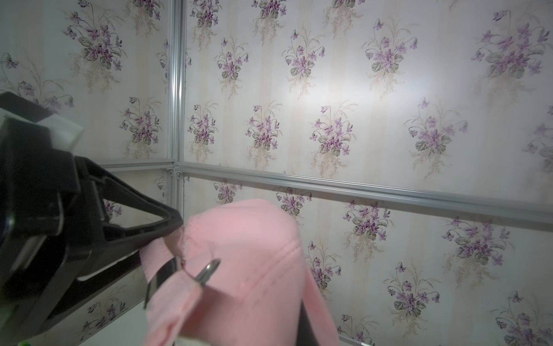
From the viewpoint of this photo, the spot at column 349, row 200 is 21.4 inches away.
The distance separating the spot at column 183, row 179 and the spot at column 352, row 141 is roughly 23.6 inches.
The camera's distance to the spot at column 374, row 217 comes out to 20.6 inches.
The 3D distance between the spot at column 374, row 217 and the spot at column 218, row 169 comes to 19.2 inches.
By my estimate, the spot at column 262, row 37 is 23.3 inches from the camera.
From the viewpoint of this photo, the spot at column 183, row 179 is 28.5 inches away.
